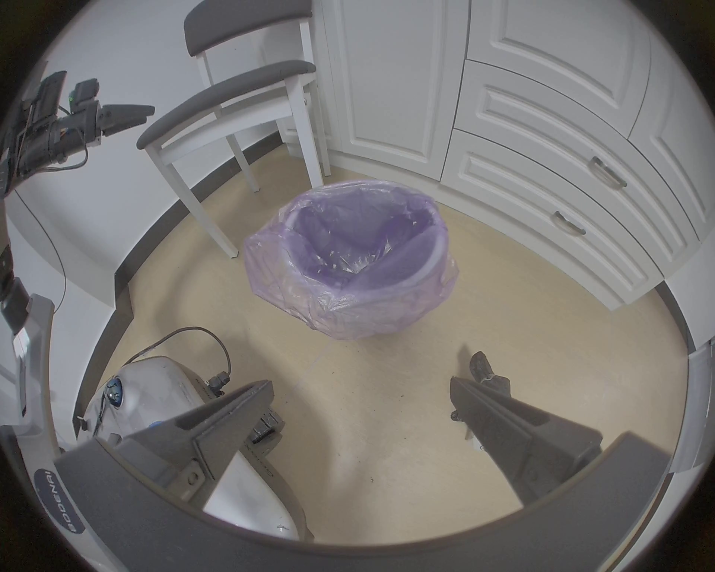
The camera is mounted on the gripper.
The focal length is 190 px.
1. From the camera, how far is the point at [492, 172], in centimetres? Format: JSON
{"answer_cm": 41}
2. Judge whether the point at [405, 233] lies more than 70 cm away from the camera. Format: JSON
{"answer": false}
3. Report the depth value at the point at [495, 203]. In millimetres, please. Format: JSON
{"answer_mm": 471}
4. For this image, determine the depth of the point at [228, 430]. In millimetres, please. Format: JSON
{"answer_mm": 52}
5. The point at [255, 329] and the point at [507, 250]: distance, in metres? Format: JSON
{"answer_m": 0.77}
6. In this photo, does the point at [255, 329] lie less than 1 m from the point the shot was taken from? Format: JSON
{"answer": true}
